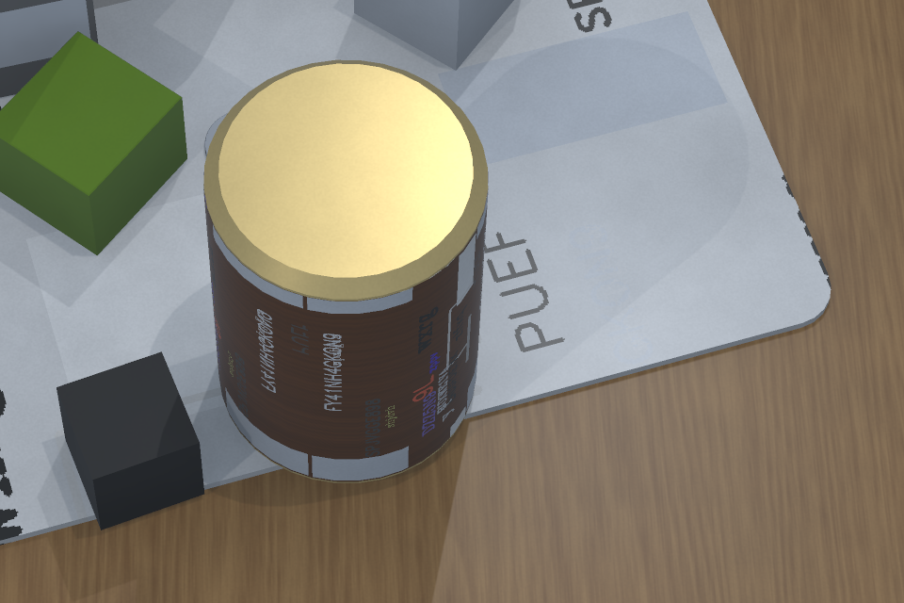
depth of pixel (137, 181) (centimetres):
91.7
distance from camera to the block at (89, 142) (centimetres):
90.3
depth at the can at (347, 268) (centimetres):
79.4
